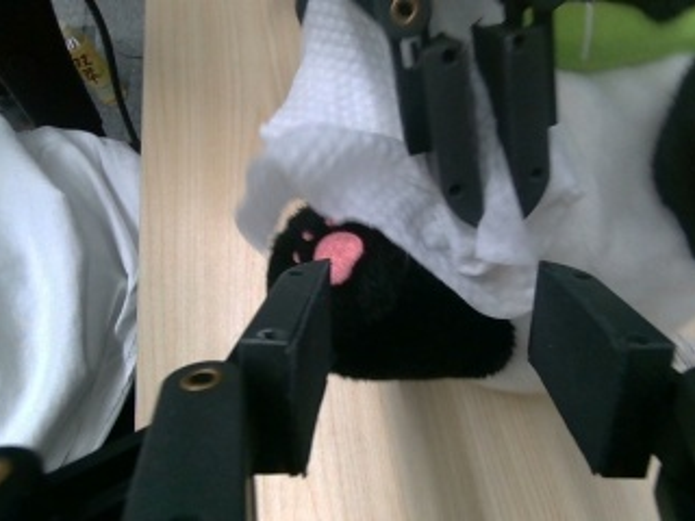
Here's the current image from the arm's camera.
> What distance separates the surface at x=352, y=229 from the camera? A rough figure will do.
About 113 millimeters.
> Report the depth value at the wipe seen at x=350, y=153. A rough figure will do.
About 101 millimeters.
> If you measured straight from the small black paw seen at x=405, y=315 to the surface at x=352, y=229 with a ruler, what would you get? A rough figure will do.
About 25 millimeters.
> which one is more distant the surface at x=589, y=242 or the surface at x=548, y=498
The surface at x=548, y=498.
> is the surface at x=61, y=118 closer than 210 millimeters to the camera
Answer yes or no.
No.
